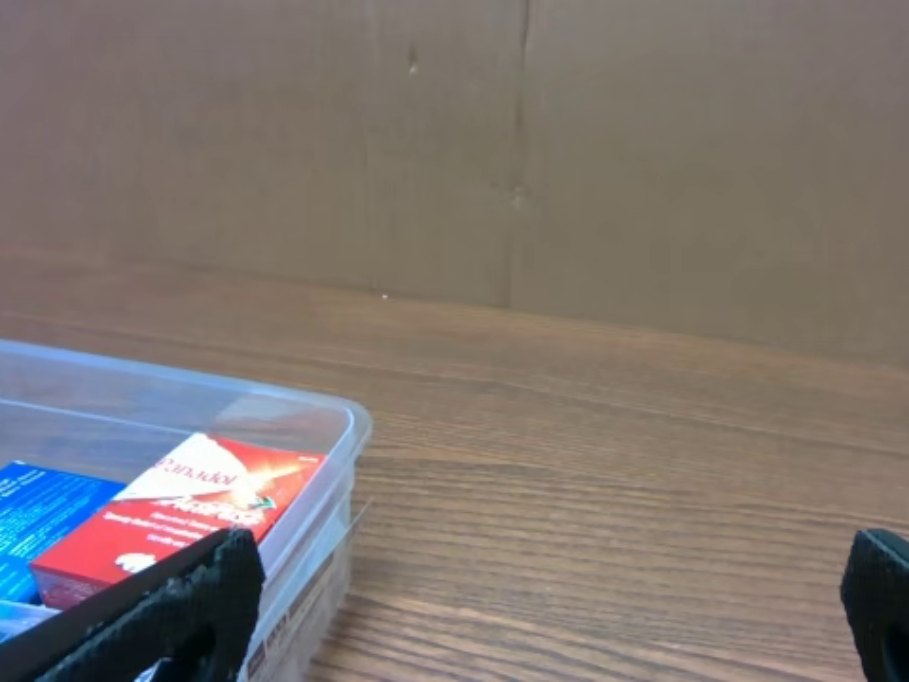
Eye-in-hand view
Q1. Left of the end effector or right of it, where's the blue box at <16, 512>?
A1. Left.

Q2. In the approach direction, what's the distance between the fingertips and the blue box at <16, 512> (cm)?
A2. 15.4 centimeters.

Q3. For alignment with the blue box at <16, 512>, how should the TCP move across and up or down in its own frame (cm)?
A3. 25.0 centimeters left, 12.3 centimeters down.

